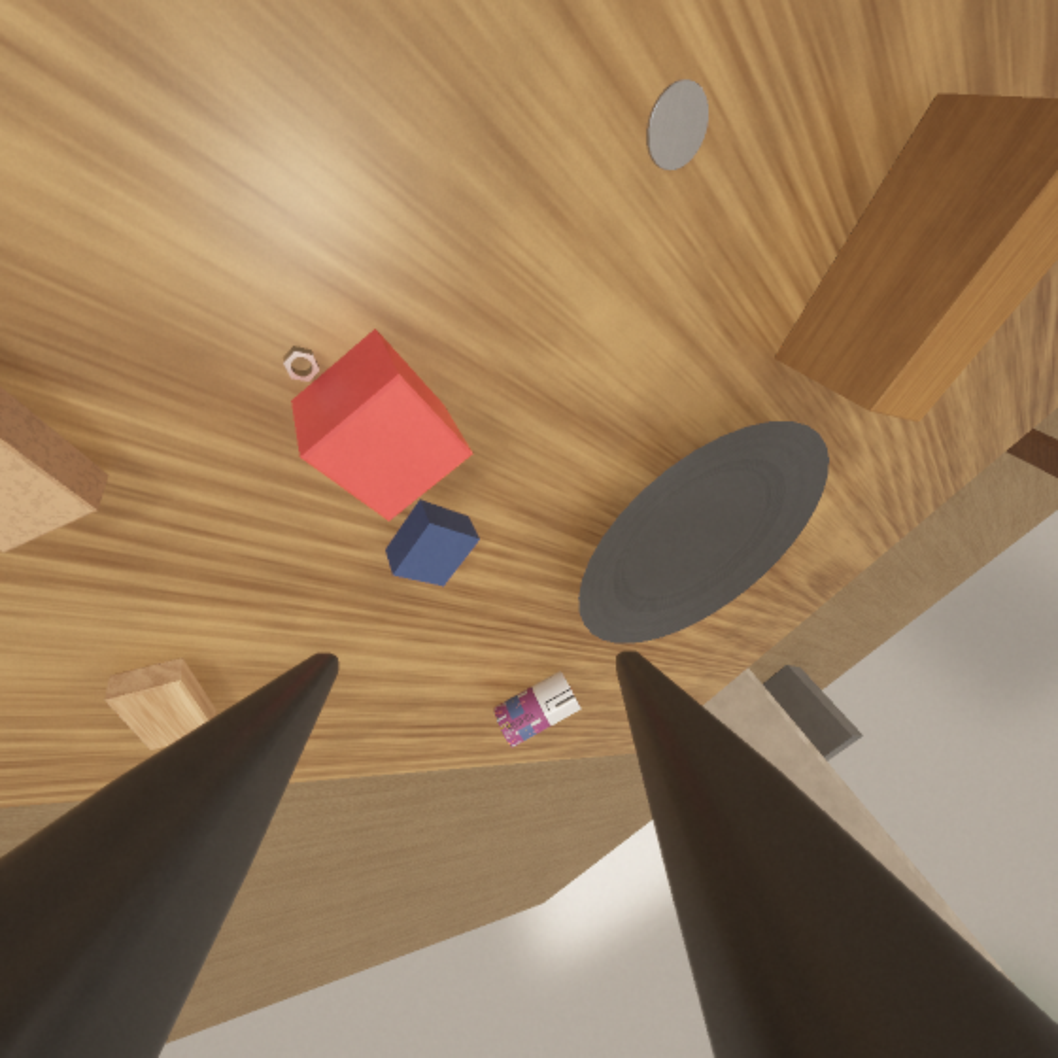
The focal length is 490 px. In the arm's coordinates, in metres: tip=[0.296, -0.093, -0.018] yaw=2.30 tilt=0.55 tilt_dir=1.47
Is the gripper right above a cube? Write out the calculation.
Cube: at (376, 427)
Going straight down, the gripper lands at: (402, 473)
Gap right in the picture ≈ -0.005 m
Gap up in the picture ≈ 0.019 m
Picture right, in the arm's axes = (cos(yaw), sin(yaw)) = (cos(2.30), sin(2.30)) = (-0.666, 0.746)
Picture up, in the arm's axes = (-sin(yaw), cos(yaw)) = (-0.746, -0.666)
Move = gap right × picture right + gap up × picture up = -0.005 × (-0.666, 0.746) + 0.019 × (-0.746, -0.666) = (-0.011, -0.016) m
Goal = tip + move = (0.296, -0.093) + (-0.011, -0.016) = (0.285, -0.109) m
Distance to move = √((-0.011)² + (-0.016)²) = 0.019 m
Lined up (within 0.02 m)? 0.019 < 0.02, so yes
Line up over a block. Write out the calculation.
Block: at (431, 545)
Going straight down, the gripper lands at: (402, 473)
Gap right in the picture ≈ 0.008 m
Gap up in the picture ≈ -0.058 m
Picture right, in the arm's axes = (cos(yaw), sin(yaw)) = (cos(2.30), sin(2.30)) = (-0.666, 0.746)
Picture up, in the arm's axes = (-sin(yaw), cos(yaw)) = (-0.746, -0.666)
Move = gap right × picture right + gap up × picture up = 0.008 × (-0.666, 0.746) + (-0.058) × (-0.746, -0.666) = (0.038, 0.045) m
Goal = tip + move = (0.296, -0.093) + (0.038, 0.045) = (0.334, -0.048) m
Distance to move = √(0.038² + 0.045²) = 0.059 m
Already lined up (within 0.02 m)? 0.059 ≥ 0.02, so no
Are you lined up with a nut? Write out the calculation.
Nut: at (295, 373)
Going straight down, the gripper lands at: (402, 473)
Gap right in the picture ≈ -0.025 m
Gap up in the picture ≈ 0.025 m
Picture right, in the arm's axes = (cos(yaw), sin(yaw)) = (cos(2.30), sin(2.30)) = (-0.666, 0.746)
Picture up, in the arm's axes = (-sin(yaw), cos(yaw)) = (-0.746, -0.666)
Move = gap right × picture right + gap up × picture up = -0.025 × (-0.666, 0.746) + 0.025 × (-0.746, -0.666) = (-0.002, -0.035) m
Goal = tip + move = (0.296, -0.093) + (-0.002, -0.035) = (0.294, -0.128) m
Distance to move = √((-0.002)² + (-0.035)²) = 0.035 m
Lined up (within 0.02 m)? 0.035 ≥ 0.02, so no
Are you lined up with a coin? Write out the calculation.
Coin: at (677, 125)
Going straight down, the gripper lands at: (402, 473)
Gap right in the picture ≈ 0.118 m
Gap up in the picture ≈ 0.087 m
Picture right, in the arm's axes = (cos(yaw), sin(yaw)) = (cos(2.30), sin(2.30)) = (-0.666, 0.746)
Picture up, in the arm's axes = (-sin(yaw), cos(yaw)) = (-0.746, -0.666)
Move = gap right × picture right + gap up × picture up = 0.118 × (-0.666, 0.746) + 0.087 × (-0.746, -0.666) = (-0.143, 0.030) m
Goal = tip + move = (0.296, -0.093) + (-0.143, 0.030) = (0.153, -0.063) m
Distance to move = √((-0.143)² + 0.030²) = 0.146 m
Lined up (within 0.02 m)? 0.146 ≥ 0.02, so no
